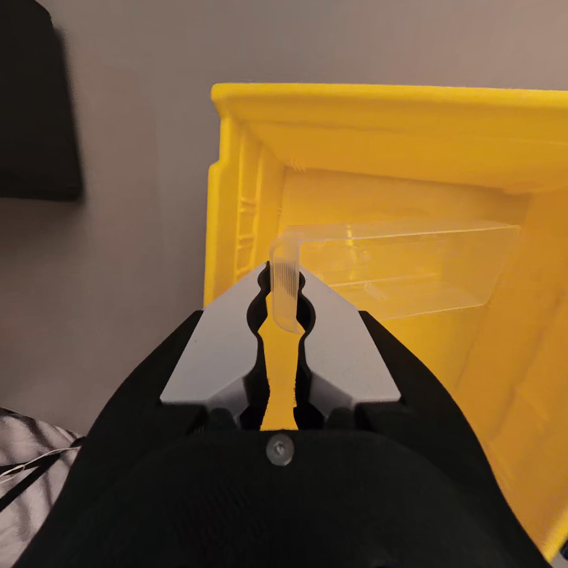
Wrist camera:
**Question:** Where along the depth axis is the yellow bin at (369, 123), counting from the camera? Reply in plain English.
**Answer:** The yellow bin at (369, 123) appears at a camera distance of 11.5 cm.

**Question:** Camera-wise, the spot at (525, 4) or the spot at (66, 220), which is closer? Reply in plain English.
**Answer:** Out of the spot at (525, 4) and the spot at (66, 220), closest to the camera is the spot at (525, 4).

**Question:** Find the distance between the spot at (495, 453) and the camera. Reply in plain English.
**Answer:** By my estimate, the spot at (495, 453) is 16.4 cm from the camera.

